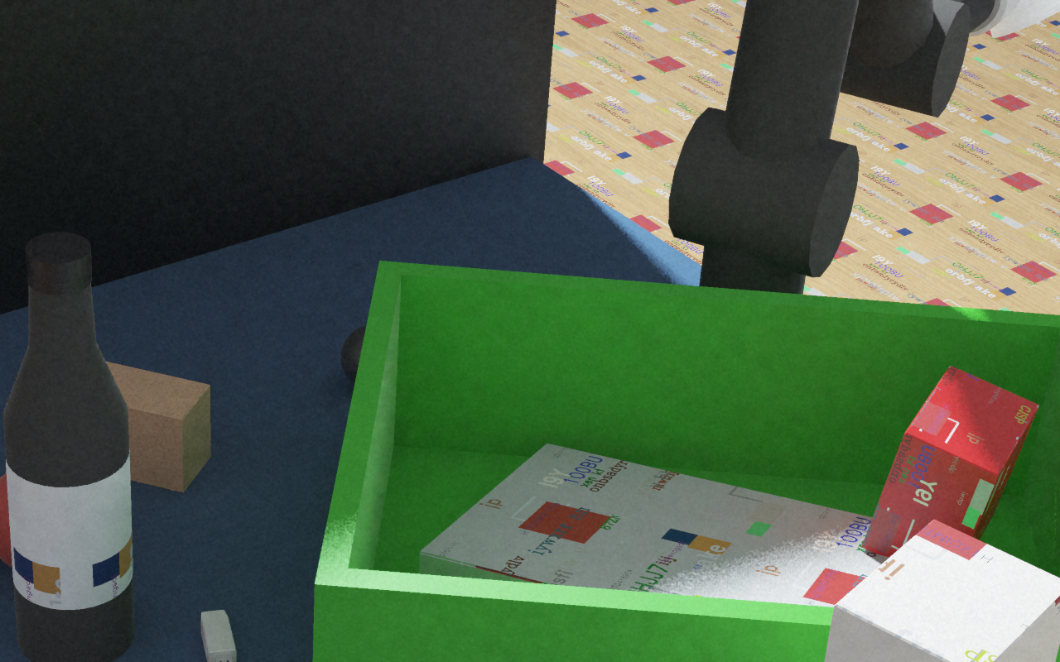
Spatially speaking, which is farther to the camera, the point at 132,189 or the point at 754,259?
the point at 132,189

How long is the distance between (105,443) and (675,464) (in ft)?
1.25

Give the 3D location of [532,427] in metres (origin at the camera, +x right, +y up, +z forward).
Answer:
(0.002, -0.056, 1.337)

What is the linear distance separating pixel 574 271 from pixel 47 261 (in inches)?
21.73

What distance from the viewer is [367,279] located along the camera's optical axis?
1.52m

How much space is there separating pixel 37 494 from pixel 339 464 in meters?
0.15

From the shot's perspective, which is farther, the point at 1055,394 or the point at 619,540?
the point at 1055,394

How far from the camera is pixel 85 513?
1113mm

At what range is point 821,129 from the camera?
1.32 metres

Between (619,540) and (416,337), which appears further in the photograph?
(416,337)

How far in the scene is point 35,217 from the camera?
1432mm

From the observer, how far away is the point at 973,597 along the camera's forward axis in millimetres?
940

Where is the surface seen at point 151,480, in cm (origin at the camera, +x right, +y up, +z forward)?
(-21.5, -8.5, 130.0)

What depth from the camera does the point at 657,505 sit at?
4.099 ft

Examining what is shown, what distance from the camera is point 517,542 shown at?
3.935ft

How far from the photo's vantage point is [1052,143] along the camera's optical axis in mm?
3927

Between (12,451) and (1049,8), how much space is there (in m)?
0.99
